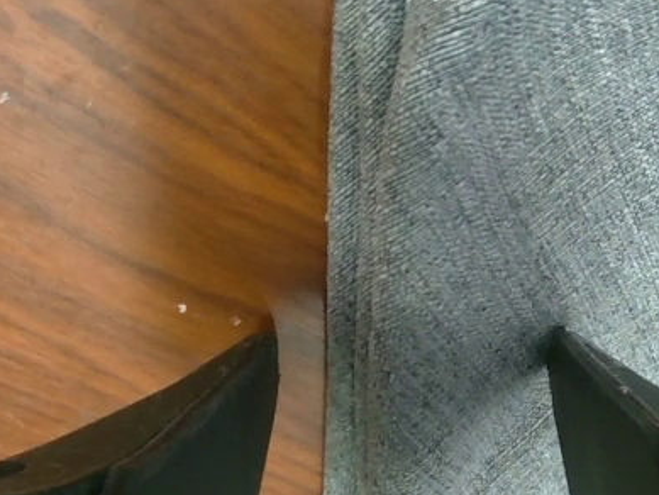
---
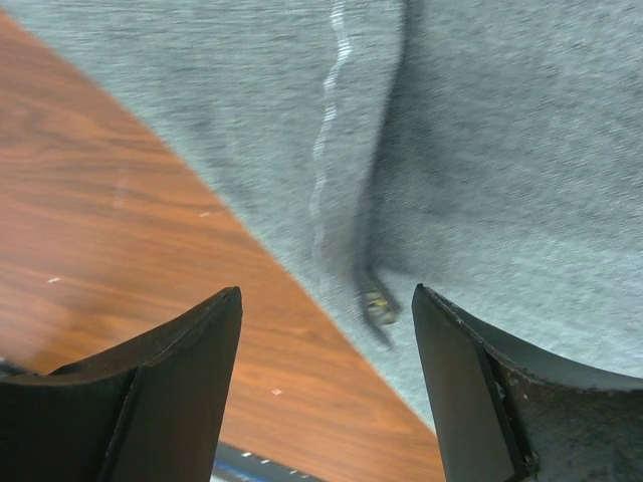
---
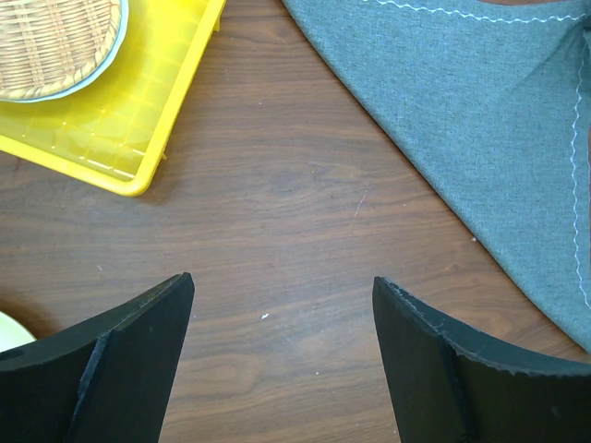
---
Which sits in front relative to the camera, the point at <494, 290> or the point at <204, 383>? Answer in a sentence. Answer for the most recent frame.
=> In the comparison between the point at <494, 290> and the point at <204, 383>, the closer to the camera is the point at <204, 383>.
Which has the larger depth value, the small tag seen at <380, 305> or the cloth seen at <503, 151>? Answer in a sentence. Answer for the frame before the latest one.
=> Of the small tag seen at <380, 305> and the cloth seen at <503, 151>, the camera is farther from the small tag.
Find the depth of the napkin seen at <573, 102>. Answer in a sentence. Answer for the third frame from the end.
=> The camera is separated from the napkin seen at <573, 102> by 112 mm.
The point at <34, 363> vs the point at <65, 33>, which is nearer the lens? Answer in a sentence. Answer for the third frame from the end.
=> Depth-wise, of the point at <34, 363> and the point at <65, 33>, the nearer is the point at <65, 33>.
